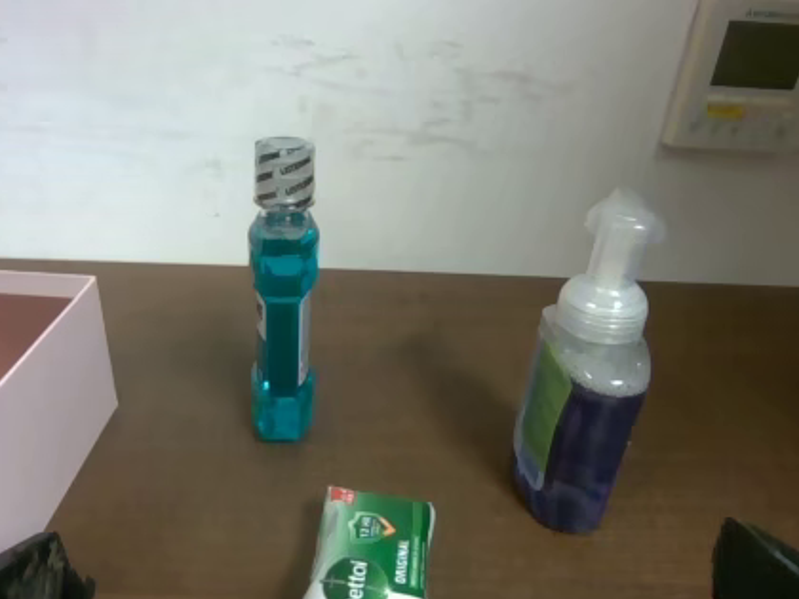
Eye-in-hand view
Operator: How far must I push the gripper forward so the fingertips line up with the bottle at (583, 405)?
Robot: 0.187 metres
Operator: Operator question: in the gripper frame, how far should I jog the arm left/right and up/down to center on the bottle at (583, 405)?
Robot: Right by 0.103 metres, down by 0.082 metres
